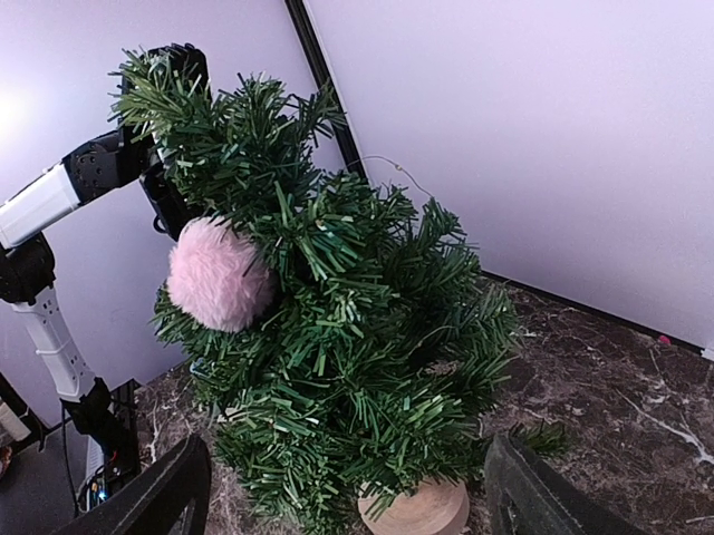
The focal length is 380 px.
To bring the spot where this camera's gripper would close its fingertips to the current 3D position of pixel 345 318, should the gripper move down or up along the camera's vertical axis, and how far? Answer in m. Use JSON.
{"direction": "up", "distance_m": 0.032}

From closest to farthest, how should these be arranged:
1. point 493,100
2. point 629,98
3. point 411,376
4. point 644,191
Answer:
point 411,376, point 629,98, point 644,191, point 493,100

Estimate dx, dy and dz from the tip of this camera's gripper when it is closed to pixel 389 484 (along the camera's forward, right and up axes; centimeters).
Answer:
(6.7, 2.0, -5.0)

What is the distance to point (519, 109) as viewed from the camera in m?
0.482

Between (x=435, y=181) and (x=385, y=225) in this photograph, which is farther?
(x=435, y=181)

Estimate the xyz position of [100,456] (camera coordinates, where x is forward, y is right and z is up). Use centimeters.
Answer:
(56.0, -46.6, -35.6)

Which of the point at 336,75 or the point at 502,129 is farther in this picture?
the point at 336,75

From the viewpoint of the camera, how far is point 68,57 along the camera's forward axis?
21.83 inches

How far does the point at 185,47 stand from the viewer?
0.671 ft

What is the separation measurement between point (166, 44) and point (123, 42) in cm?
9.6

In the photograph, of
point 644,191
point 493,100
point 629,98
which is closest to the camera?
point 629,98

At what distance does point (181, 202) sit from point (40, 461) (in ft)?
2.622

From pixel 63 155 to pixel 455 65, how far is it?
0.762 m

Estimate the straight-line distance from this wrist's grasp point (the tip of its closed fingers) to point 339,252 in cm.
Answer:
9.4

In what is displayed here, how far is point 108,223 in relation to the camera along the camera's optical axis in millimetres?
688

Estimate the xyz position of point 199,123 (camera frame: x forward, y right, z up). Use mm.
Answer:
(151, -65, 64)

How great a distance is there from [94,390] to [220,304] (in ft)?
1.774

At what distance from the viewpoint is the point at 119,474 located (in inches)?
19.83

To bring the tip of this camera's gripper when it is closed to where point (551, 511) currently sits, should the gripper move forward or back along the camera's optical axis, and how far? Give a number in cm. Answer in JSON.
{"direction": "back", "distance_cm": 3.5}

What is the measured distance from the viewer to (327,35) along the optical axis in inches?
29.60

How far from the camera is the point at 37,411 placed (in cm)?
66.3

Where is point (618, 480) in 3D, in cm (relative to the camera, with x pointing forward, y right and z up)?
(28.3, 28.1, -22.0)

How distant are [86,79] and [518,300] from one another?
93.0 cm

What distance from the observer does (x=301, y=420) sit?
0.165 m

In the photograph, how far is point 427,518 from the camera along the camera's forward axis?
0.299 meters

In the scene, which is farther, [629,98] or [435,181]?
[435,181]

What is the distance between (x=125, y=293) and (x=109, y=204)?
19.7cm
